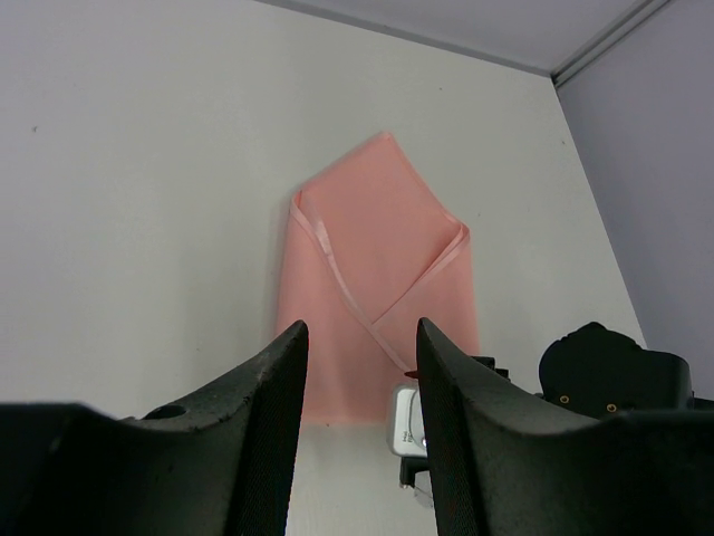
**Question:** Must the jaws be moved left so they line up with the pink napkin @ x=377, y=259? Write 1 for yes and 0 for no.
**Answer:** 0

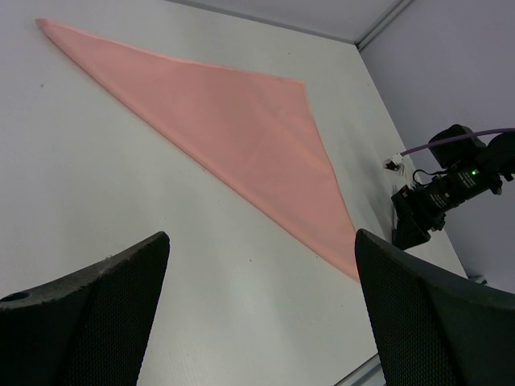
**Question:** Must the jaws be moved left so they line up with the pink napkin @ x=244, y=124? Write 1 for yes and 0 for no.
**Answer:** 1

